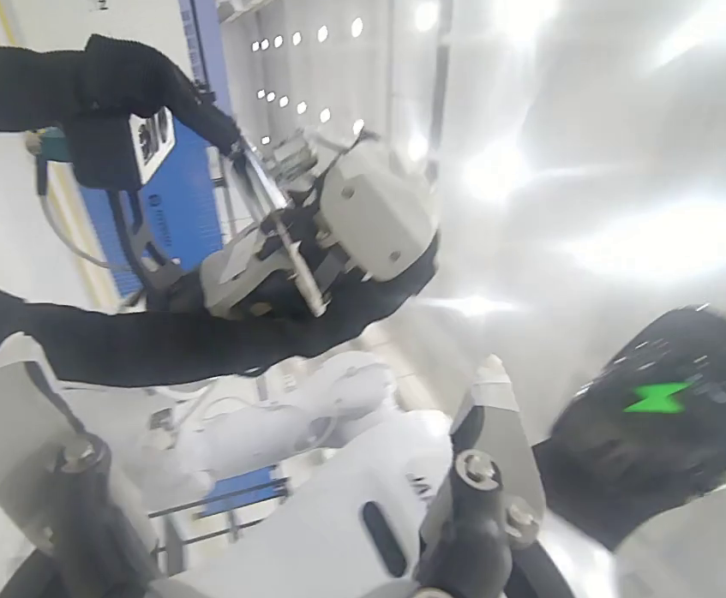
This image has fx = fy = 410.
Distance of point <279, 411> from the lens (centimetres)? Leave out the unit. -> 54.9
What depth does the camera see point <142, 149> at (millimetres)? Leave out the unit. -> 177
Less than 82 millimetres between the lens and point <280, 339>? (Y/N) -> N
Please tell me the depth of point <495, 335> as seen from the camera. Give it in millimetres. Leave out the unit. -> 5880
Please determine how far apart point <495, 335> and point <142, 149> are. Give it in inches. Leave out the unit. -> 237.4
